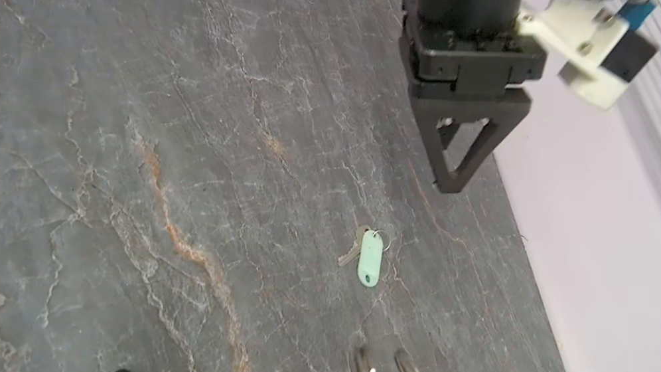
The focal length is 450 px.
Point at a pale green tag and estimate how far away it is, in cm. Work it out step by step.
Position in the image: (370, 247)
Edge pixels: (366, 286), (374, 231)
Apparent span = sqrt((374 - 366)^2 + (286 - 231)^2) = 56 px
Actual span ≈ 4.8 cm
Depth = focal length * actual span / apparent span = 450 * 4.8 / 56 = 38.6 cm
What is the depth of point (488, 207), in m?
0.57
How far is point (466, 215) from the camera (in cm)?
53.2
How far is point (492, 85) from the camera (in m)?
0.22
